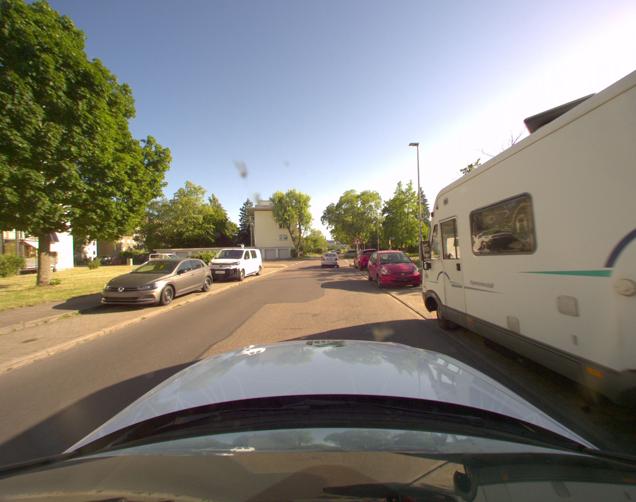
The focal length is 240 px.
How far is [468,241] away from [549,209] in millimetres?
1309

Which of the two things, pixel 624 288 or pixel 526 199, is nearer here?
pixel 624 288

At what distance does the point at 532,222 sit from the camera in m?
2.34

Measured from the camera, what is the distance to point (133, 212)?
463 inches

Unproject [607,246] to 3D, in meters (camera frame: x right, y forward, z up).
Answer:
(2.08, 1.73, 0.02)

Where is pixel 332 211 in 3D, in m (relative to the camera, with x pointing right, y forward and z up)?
(1.86, 46.22, 7.37)

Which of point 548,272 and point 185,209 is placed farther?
point 185,209

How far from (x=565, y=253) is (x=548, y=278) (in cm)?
29

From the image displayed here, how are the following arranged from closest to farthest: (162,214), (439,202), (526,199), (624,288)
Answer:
(624,288) < (526,199) < (439,202) < (162,214)

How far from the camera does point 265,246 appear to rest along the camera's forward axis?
58.4 metres

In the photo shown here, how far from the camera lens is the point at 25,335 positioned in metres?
5.00

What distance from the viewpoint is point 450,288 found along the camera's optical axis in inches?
158

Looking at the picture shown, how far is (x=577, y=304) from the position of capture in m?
1.97

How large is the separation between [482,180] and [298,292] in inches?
283

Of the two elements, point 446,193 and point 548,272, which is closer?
point 548,272

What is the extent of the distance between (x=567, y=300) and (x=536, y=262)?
42 centimetres

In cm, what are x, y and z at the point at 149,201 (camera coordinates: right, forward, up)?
(-904, 1242, 251)

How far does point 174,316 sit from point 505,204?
24.2 ft

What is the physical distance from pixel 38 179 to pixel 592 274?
13.5 meters

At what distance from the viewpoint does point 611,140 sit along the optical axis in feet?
5.44

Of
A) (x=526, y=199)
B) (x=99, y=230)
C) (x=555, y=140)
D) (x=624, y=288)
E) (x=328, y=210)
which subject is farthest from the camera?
(x=328, y=210)

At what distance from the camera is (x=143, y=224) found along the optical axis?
14.0 meters

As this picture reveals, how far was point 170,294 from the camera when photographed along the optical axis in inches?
302
